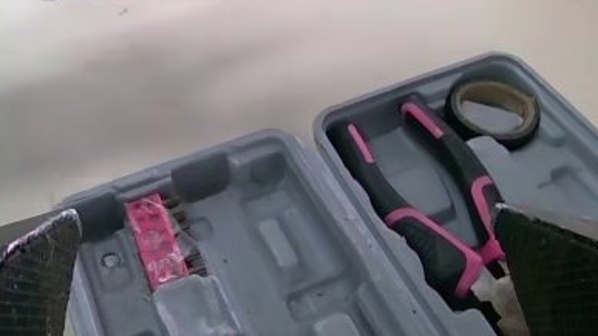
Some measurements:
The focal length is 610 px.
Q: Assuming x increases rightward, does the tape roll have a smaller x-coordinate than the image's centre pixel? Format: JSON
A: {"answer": "no"}
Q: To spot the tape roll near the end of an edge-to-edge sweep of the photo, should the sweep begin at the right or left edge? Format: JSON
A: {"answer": "left"}
